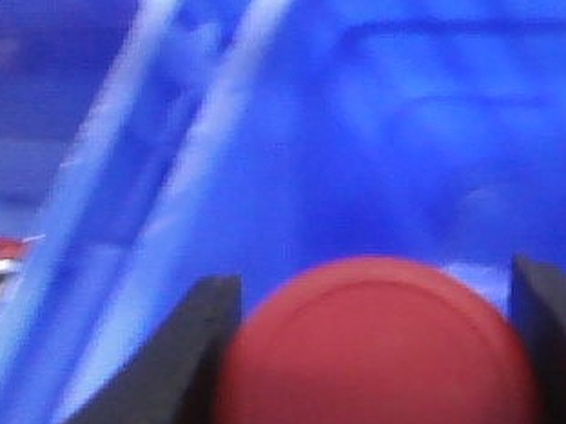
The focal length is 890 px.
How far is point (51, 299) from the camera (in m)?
0.293
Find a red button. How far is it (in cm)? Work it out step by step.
Pixel: (378, 412)
Endpoints: (218, 403), (537, 403)
Apparent size = 537 - 218 = 319 px
Actual size: about 3.3 cm
Distance = focal length * actual size / apparent size = 890 * 3.3 / 319 = 9.2 cm
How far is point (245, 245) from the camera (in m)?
0.286
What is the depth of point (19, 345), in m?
0.284
